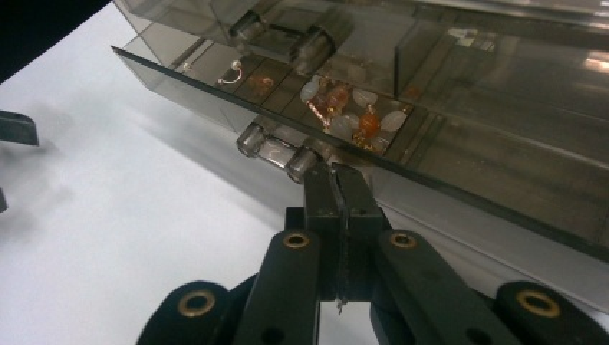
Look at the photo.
pixel <223, 220> depth (centimeters): 17
pixel <119, 23> depth (centimeters): 32
distance camera to pixel <122, 104> (centimeters): 25
pixel <151, 209> vs pixel <437, 318> farther: pixel <151, 209>
pixel <88, 161> z-depth (centimeters): 23
pixel <151, 209> distance from pixel <122, 104> (centimeters): 11
distance from camera to pixel <450, 246> (centimeters): 12
distance between pixel <450, 246> and pixel <88, 161> (centimeters): 24
